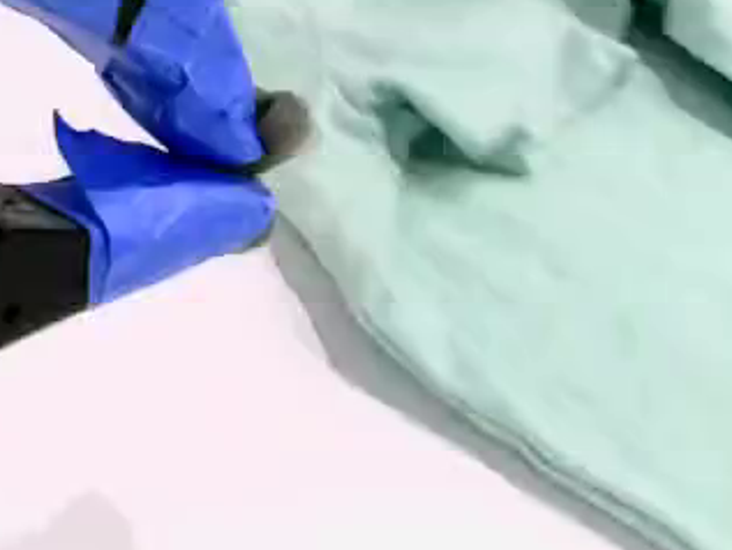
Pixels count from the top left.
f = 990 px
Nearer to camera: the surface at (278, 377), or the surface at (125, 525)?
[A] the surface at (125, 525)
[B] the surface at (278, 377)
[A]
distance from the surface at (356, 391) to the surface at (125, 525)?
[A] 4.1 centimetres
[B] 2.3 centimetres
[C] 1.3 centimetres
[A]
Is the surface at (356, 391) in excess of 40 centimetres from the lens?
[A] No
[B] Yes
[A]
camera to the surface at (707, 426) distance pls
[A] 3.7 centimetres
[B] 33.2 centimetres
[C] 16.1 centimetres
[D] 7.8 centimetres
[C]
Distance of the surface at (707, 426) relative to the surface at (278, 377)?
[A] 3.6 centimetres
[B] 1.0 centimetres
[C] 1.9 centimetres
[D] 6.9 centimetres
[D]
Can you estimate how far the surface at (111, 493) is from the surface at (245, 373)?
2.9 centimetres.
Where along the depth axis is the surface at (245, 373), counting from the camera?
[A] 24.3 centimetres
[B] 16.1 centimetres
[B]
